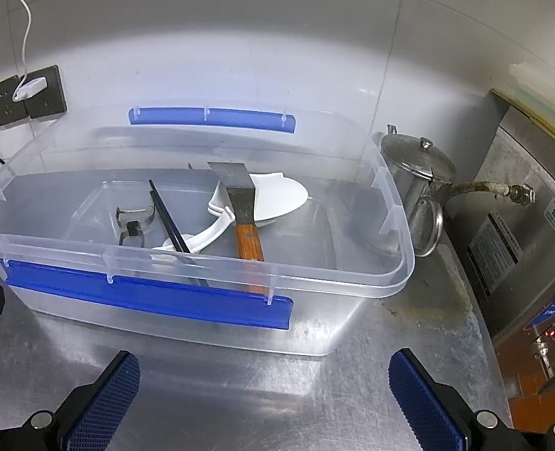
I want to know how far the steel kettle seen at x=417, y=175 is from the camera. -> The steel kettle seen at x=417, y=175 sits about 26 cm away.
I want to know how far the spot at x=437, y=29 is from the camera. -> The spot at x=437, y=29 sits about 28 cm away.
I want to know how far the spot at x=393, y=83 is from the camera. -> The spot at x=393, y=83 sits about 34 cm away.
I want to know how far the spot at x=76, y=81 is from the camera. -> The spot at x=76, y=81 sits about 33 cm away.
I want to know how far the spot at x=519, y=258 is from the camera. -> The spot at x=519, y=258 sits about 28 cm away.
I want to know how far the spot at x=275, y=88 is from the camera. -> The spot at x=275, y=88 sits about 35 cm away.
